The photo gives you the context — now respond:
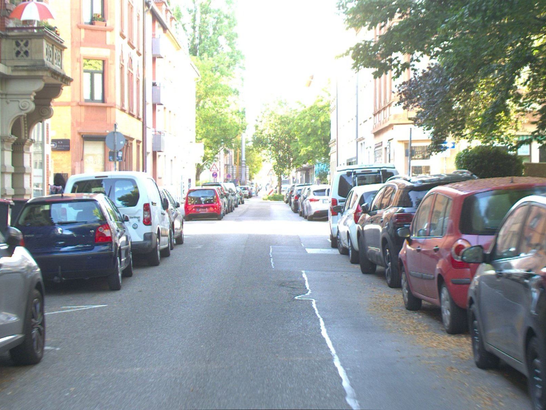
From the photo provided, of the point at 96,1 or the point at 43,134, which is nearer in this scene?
the point at 43,134

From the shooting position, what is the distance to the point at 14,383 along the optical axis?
9199 mm

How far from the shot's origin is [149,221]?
21504 millimetres

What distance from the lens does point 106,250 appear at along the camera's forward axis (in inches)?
667

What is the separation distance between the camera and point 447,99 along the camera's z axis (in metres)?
27.6

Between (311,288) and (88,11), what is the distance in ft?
111

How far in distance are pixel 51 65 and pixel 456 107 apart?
9.85m

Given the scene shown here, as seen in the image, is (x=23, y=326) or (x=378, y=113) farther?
(x=378, y=113)

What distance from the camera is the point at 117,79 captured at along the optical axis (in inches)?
1968

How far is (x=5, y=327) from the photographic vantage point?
866 cm

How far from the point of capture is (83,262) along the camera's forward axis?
16.9 meters

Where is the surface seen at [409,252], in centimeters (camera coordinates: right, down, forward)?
(171, 59, 1466)

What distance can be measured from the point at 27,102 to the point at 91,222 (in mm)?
12413

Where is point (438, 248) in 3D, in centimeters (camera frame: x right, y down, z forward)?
(183, 47, 1293)

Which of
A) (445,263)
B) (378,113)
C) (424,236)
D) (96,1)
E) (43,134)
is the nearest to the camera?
(445,263)

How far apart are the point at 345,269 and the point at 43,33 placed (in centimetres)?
1173

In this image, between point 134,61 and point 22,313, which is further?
point 134,61

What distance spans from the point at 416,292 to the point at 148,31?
1801 inches

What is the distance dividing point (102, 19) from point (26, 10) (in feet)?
69.2

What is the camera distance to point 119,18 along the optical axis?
163 feet

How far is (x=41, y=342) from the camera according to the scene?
9.96m

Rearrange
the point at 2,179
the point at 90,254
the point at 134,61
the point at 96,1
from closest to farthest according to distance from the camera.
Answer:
the point at 90,254
the point at 2,179
the point at 96,1
the point at 134,61

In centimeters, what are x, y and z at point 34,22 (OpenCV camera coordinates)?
(-635, -481, 3110)
